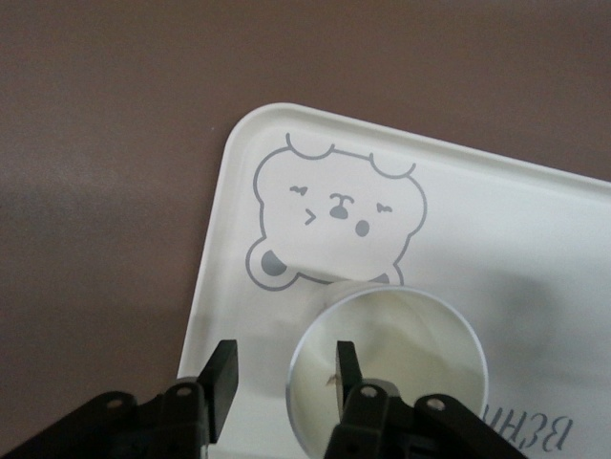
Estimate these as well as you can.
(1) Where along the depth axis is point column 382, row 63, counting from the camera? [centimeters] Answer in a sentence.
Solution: The depth is 22.0 cm.
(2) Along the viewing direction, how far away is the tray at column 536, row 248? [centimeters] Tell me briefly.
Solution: Somewhere near 22.9 cm.
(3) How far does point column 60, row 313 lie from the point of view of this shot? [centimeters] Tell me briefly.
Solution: Depth: 20.5 cm.
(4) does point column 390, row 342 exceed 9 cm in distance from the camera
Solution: Yes.
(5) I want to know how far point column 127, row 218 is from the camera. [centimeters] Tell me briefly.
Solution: Around 20.8 cm.
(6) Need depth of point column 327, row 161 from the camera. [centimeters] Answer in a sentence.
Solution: I'd say 21.5 cm.
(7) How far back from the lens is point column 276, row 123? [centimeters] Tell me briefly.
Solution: Roughly 21.0 cm from the viewpoint.
